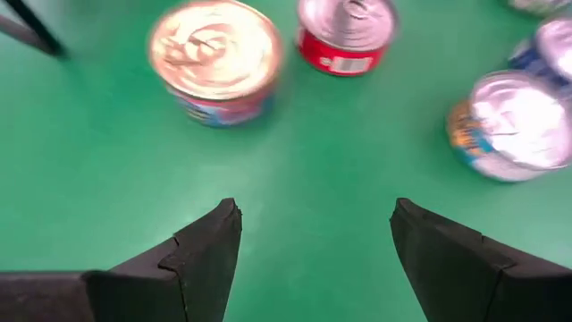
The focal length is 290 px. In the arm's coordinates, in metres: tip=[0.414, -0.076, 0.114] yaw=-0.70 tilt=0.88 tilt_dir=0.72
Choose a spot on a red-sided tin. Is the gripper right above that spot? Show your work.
Red-sided tin: at (346, 33)
Spot straight below the gripper: (281, 261)
Offset right in the image ≈ 0.043 m
Offset up in the image ≈ 0.167 m
Image right, in the arm's axes = (cos(yaw), sin(yaw)) = (cos(-0.70), sin(-0.70)) = (0.765, -0.644)
Image up, in the arm's axes = (-sin(yaw), cos(yaw)) = (0.644, 0.765)
Move = offset right × image right + offset up × image up = 0.043 × (0.765, -0.644) + 0.167 × (0.644, 0.765) = (0.140, 0.100) m
New position = tip + move = (0.414, -0.076) + (0.140, 0.100) = (0.554, 0.024) m
Length of the move = √(0.140² + 0.100²) = 0.172 m
Lined up (within 0.02 m)? 0.172 ≥ 0.02, so no
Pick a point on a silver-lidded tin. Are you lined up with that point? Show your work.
Silver-lidded tin: at (514, 125)
Spot straight below the gripper: (281, 261)
Offset right in the image ≈ 0.170 m
Offset up in the image ≈ 0.095 m
Image right, in the arm's axes = (cos(yaw), sin(yaw)) = (cos(-0.70), sin(-0.70)) = (0.765, -0.644)
Image up, in the arm's axes = (-sin(yaw), cos(yaw)) = (0.644, 0.765)
Move = offset right × image right + offset up × image up = 0.170 × (0.765, -0.644) + 0.095 × (0.644, 0.765) = (0.191, -0.037) m
New position = tip + move = (0.414, -0.076) + (0.191, -0.037) = (0.605, -0.113) m
Length of the move = √(0.191² + (-0.037)²) = 0.195 m
Lined up (within 0.02 m)? 0.195 ≥ 0.02, so no
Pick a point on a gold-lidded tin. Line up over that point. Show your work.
Gold-lidded tin: at (214, 58)
Spot straight below the gripper: (281, 261)
Offset right in the image ≈ -0.053 m
Offset up in the image ≈ 0.116 m
Image right, in the arm's axes = (cos(yaw), sin(yaw)) = (cos(-0.70), sin(-0.70)) = (0.765, -0.644)
Image up, in the arm's axes = (-sin(yaw), cos(yaw)) = (0.644, 0.765)
Move = offset right × image right + offset up × image up = -0.053 × (0.765, -0.644) + 0.116 × (0.644, 0.765) = (0.034, 0.123) m
New position = tip + move = (0.414, -0.076) + (0.034, 0.123) = (0.448, 0.047) m
Length of the move = √(0.034² + 0.123²) = 0.128 m
Lined up to begin with (within 0.02 m)? 0.128 ≥ 0.02, so no
